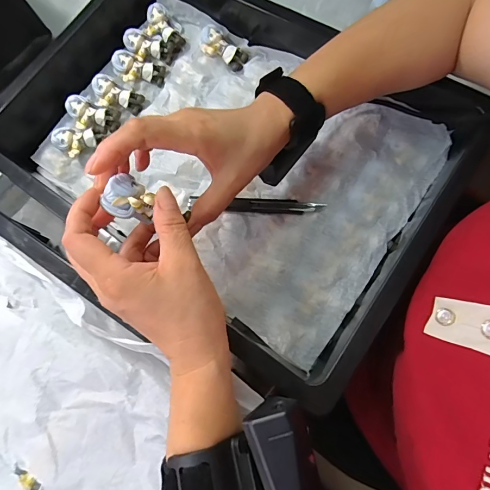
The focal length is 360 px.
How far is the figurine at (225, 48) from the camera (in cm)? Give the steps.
Edges: (201, 33), (247, 61)
Actual size across the line of sight ≈ 6.6 cm
Size in the image = sqrt((247 - 201)^2 + (61 - 33)^2) = 54 px
Depth = focal length * actual size / size in the image = 360 * 6.6 / 54 = 44.0 cm
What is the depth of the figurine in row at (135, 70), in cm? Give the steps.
Edges: (111, 60), (164, 82)
Actual size across the line of sight ≈ 7.2 cm
Size in the image = sqrt((164 - 111)^2 + (82 - 60)^2) = 57 px
Depth = focal length * actual size / size in the image = 360 * 7.2 / 57 = 45.5 cm
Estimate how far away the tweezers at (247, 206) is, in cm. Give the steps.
Edges: (187, 204), (323, 208)
Actual size across the line of sight ≈ 14.4 cm
Size in the image = sqrt((323 - 187)^2 + (208 - 204)^2) = 136 px
Depth = focal length * actual size / size in the image = 360 * 14.4 / 136 = 38.1 cm
